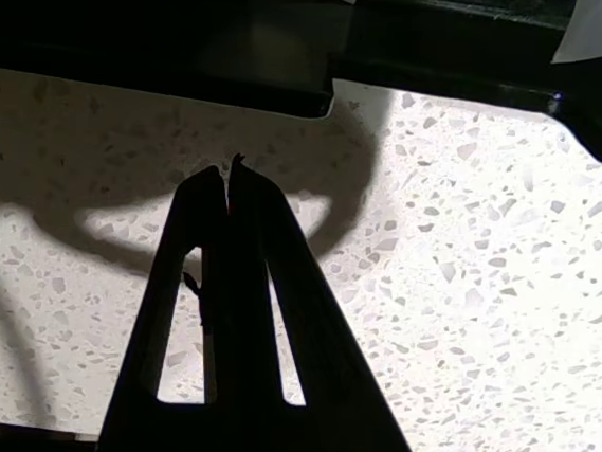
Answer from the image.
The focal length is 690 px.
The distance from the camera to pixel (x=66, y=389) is 0.211 m.
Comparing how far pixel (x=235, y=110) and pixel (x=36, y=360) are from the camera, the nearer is pixel (x=235, y=110).
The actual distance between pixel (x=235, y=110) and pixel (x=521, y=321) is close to 0.109 m.
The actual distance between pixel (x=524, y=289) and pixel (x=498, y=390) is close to 0.042 m.
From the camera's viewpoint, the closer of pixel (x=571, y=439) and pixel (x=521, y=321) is pixel (x=521, y=321).
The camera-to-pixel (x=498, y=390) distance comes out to 0.232 m.
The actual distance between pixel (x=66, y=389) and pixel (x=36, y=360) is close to 0.015 m.
